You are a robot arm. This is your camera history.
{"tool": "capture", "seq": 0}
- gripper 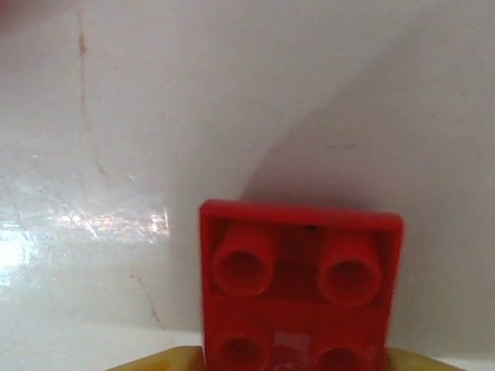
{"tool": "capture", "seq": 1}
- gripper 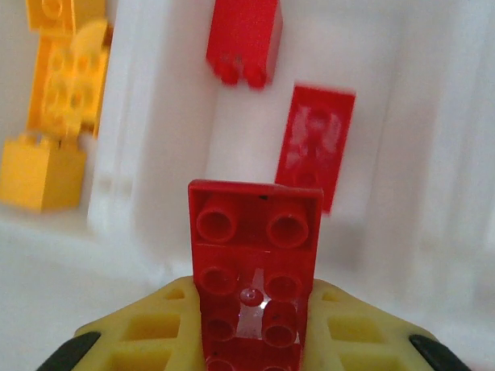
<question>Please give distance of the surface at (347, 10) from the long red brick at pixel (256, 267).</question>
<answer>about 15.8 cm</answer>
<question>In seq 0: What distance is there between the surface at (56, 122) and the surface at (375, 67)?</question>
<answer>about 5.9 cm</answer>
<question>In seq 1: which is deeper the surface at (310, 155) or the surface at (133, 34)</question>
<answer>the surface at (310, 155)</answer>
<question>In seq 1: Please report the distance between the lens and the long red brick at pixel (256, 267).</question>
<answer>about 8.5 cm</answer>
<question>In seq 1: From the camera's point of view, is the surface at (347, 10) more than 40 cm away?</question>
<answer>no</answer>
